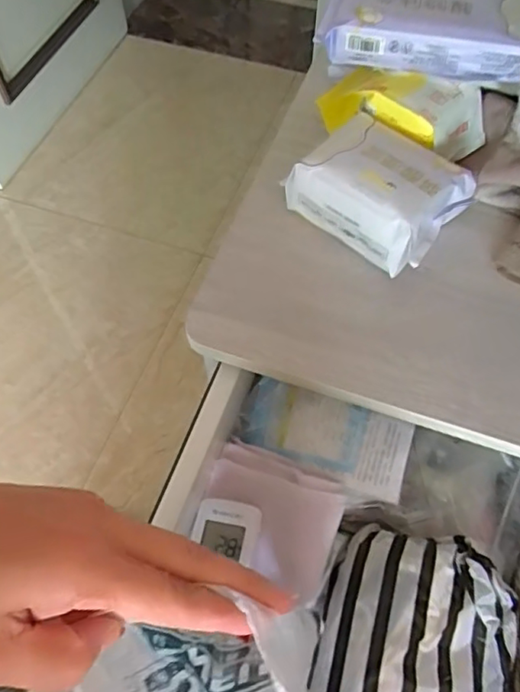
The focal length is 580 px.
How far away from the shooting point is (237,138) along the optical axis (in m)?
1.701

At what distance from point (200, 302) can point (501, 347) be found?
0.751 ft

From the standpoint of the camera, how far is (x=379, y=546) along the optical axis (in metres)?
0.420

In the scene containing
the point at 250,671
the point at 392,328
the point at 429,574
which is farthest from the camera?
the point at 392,328

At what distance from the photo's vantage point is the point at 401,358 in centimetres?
42.7

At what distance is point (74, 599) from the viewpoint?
0.672 feet

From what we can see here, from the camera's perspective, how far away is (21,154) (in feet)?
5.017

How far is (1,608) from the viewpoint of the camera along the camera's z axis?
201mm

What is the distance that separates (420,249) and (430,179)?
0.053 meters

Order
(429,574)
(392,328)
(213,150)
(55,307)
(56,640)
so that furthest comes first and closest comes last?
(213,150) > (55,307) > (392,328) > (429,574) > (56,640)

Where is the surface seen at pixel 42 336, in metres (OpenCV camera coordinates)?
(-0.511, -0.024, 1.346)

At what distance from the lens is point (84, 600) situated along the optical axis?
8.13 inches

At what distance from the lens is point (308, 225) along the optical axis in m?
0.484

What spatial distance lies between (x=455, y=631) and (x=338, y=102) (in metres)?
0.423

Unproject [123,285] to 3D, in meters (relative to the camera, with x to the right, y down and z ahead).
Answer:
(-0.338, -0.150, 1.413)

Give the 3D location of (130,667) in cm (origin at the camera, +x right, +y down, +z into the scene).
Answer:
(-6.6, 16.3, 29.9)

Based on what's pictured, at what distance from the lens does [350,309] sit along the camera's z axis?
1.460ft

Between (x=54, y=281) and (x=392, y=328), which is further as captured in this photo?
(x=54, y=281)

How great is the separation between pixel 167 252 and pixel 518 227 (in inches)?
44.00

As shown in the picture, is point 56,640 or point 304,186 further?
point 304,186

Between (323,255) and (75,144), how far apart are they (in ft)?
4.596

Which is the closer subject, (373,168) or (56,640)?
(56,640)

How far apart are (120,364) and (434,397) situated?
102.5cm
